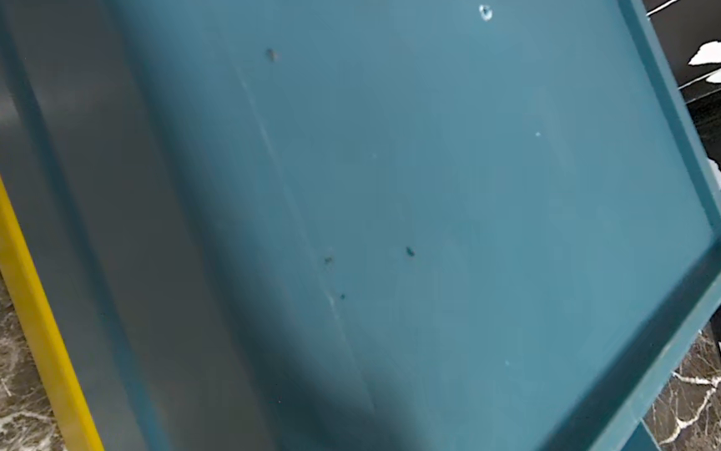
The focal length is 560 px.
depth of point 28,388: 26.0 centimeters
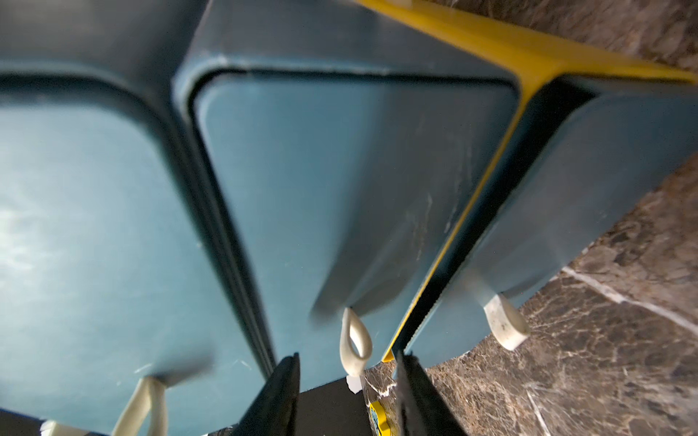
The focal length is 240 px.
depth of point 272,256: 6.6 centimeters
